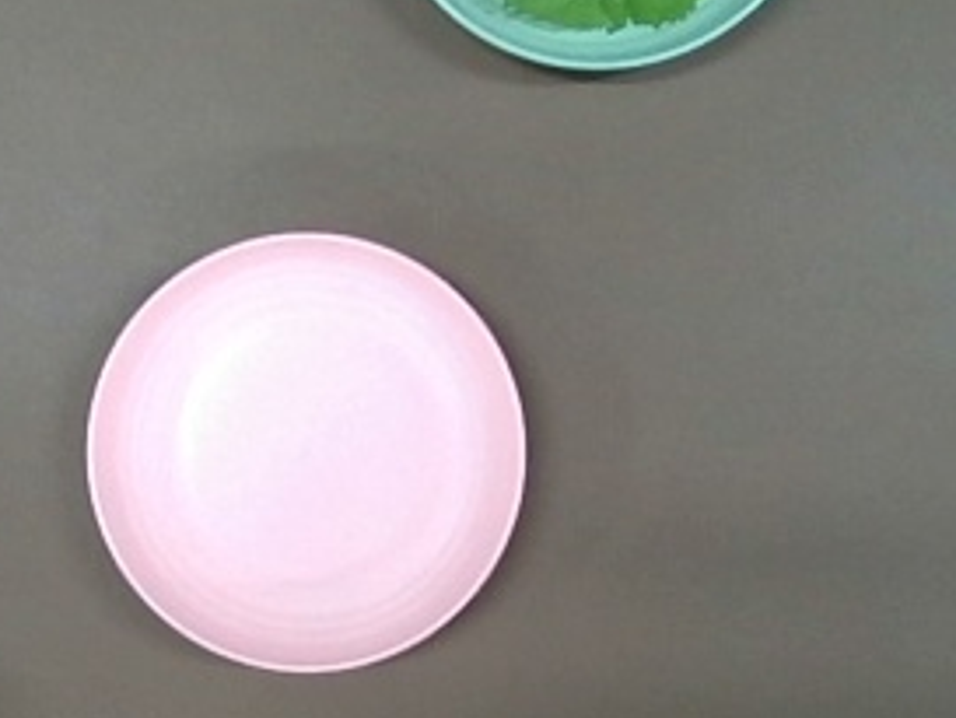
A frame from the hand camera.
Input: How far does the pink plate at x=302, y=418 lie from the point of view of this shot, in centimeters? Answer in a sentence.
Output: It's 62.5 centimeters away.
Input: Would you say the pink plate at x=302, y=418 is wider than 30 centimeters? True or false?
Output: false
